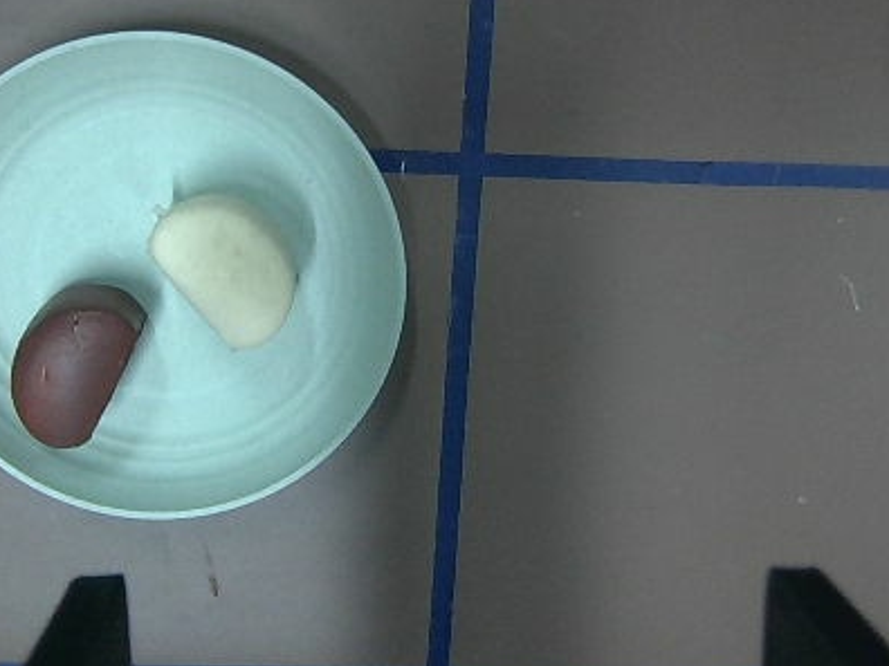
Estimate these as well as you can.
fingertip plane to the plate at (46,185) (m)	0.272
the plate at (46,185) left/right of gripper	left
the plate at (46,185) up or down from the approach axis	up
